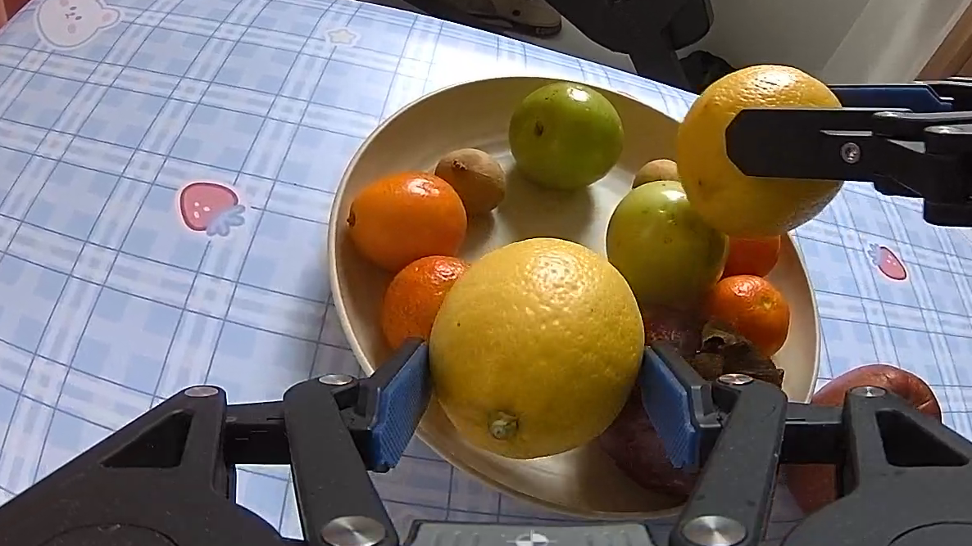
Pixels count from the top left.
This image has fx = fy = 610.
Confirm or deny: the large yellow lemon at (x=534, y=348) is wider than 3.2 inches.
Nope
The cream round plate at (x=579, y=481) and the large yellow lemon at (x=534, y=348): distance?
About 8 centimetres
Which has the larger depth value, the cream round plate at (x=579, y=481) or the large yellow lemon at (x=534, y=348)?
The cream round plate
